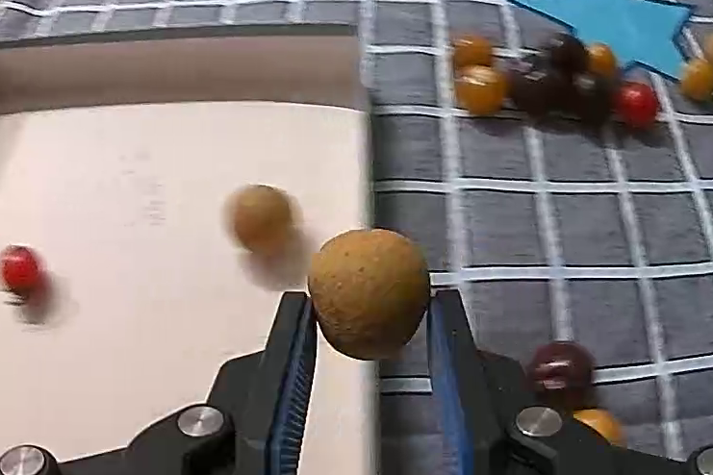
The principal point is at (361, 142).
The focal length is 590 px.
(1) Where in 3D space is the blue star, relative to the camera? Use the camera axes x right, y down, z forward and give the answer in cm.
Solution: (14.0, -8.7, 32.6)
